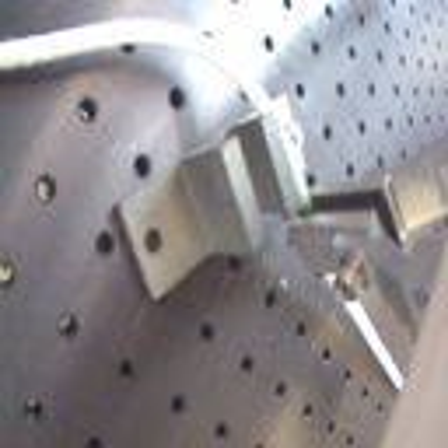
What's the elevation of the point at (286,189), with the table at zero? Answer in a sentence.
It's 2.8 cm up.
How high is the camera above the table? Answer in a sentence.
The camera is at 11.8 cm.
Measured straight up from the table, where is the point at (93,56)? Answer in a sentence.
It's 0.0 cm up.
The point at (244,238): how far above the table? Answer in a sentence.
It's 2.6 cm up.
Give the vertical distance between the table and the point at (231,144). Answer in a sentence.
It's 2.8 cm up.
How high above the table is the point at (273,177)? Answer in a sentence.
Its height is 2.6 cm.
